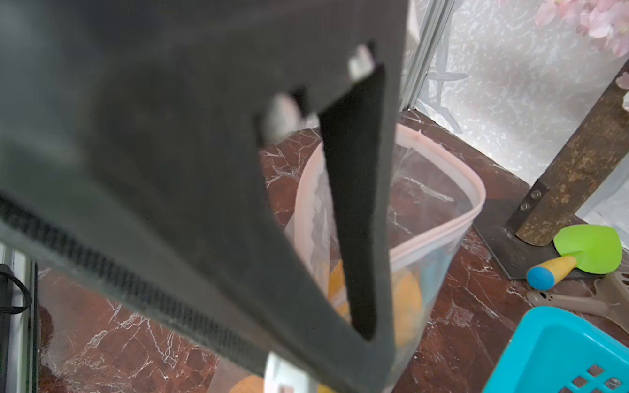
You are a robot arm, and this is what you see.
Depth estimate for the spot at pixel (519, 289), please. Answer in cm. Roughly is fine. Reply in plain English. From the lens, the spot at pixel (519, 289) is about 39 cm away.
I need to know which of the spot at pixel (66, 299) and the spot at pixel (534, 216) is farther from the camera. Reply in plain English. Of the spot at pixel (66, 299) and the spot at pixel (534, 216), the more remote from the camera is the spot at pixel (534, 216).
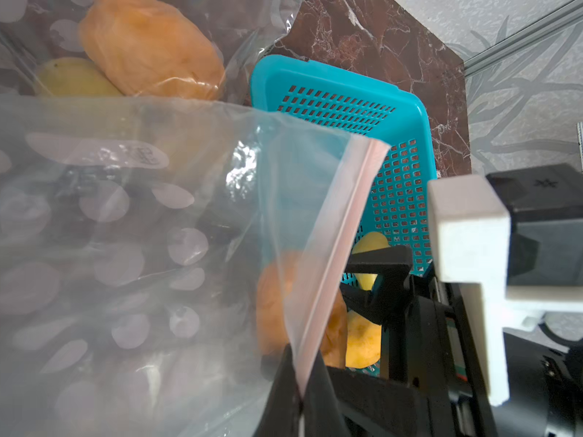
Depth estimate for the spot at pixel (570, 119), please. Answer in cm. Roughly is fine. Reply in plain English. From the lens, the spot at pixel (570, 119) is about 53 cm away.
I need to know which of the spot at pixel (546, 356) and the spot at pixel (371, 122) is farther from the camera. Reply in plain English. Of the spot at pixel (546, 356) and the spot at pixel (371, 122), the more remote from the camera is the spot at pixel (371, 122).
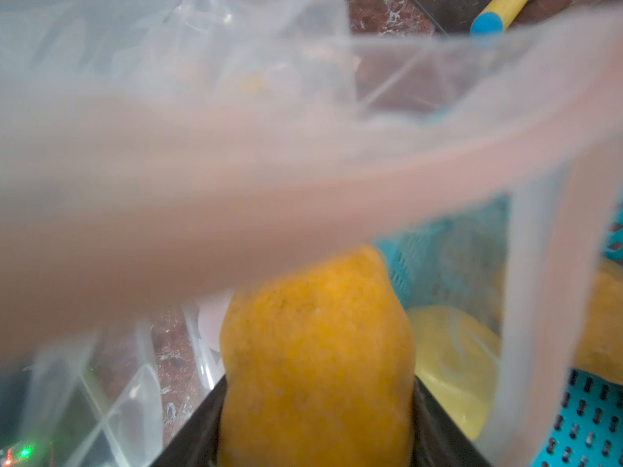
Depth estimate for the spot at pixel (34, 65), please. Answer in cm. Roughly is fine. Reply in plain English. From the lens, the spot at pixel (34, 65) is about 37 cm away.
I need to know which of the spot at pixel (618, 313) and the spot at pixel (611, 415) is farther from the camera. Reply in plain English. Of the spot at pixel (618, 313) and the spot at pixel (611, 415), the more remote from the camera is the spot at pixel (611, 415).
